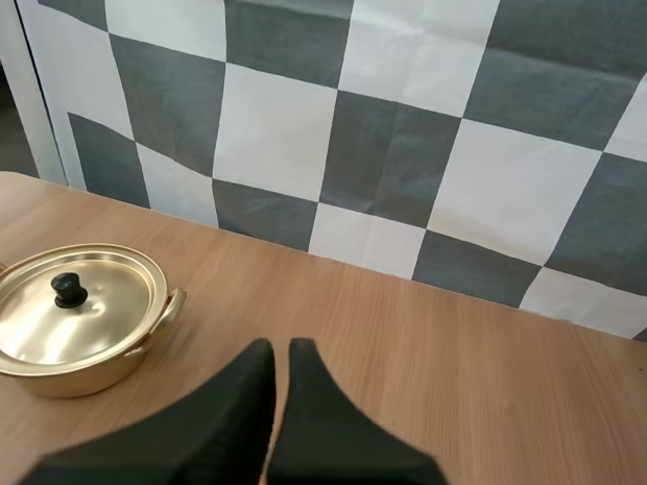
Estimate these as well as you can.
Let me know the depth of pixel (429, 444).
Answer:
39.7 centimetres
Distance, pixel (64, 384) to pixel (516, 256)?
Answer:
52.5 centimetres
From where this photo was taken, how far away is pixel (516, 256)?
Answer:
53.0 centimetres
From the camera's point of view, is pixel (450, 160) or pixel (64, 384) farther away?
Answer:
pixel (450, 160)
